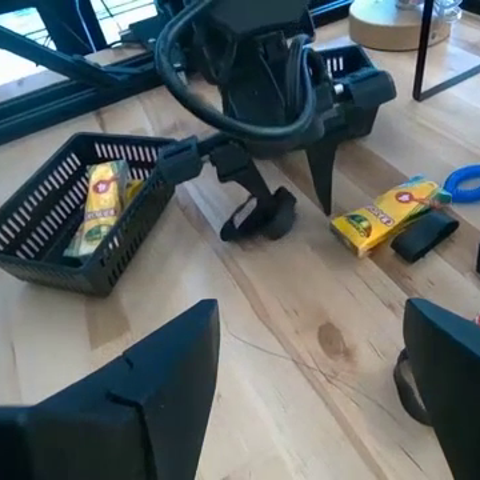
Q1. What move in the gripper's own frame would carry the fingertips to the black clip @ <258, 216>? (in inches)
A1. left by 1.2, down by 2.1, forward by 9.9

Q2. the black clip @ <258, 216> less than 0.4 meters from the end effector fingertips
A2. Yes

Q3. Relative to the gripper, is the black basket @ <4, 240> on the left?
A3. Yes

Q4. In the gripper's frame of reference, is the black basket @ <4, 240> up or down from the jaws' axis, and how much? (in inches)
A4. down by 2.6

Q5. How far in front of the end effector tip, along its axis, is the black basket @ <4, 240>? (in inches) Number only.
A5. 8.9

